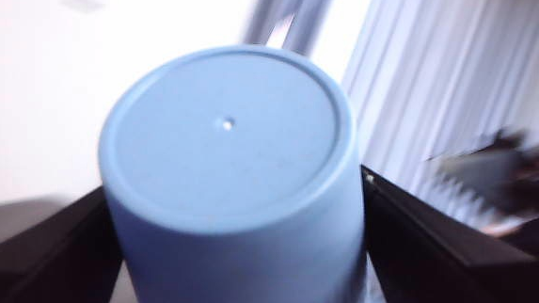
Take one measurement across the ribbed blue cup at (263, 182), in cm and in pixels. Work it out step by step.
Actual size ≈ 5.5 cm
Endpoints: (103, 182), (362, 182)
Size in pixels = 362 - 103 = 259 px
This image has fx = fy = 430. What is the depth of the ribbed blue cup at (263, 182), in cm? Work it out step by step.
Depth = focal length × actual size / size in pixels = 430 × 5.5 / 259 = 9.1 cm
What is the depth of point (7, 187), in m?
0.866
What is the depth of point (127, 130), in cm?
9.3
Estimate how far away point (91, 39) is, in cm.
84.8
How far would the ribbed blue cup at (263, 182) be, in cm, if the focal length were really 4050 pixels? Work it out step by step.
Depth = focal length × actual size / size in pixels = 4050 × 5.5 / 259 = 86.0 cm
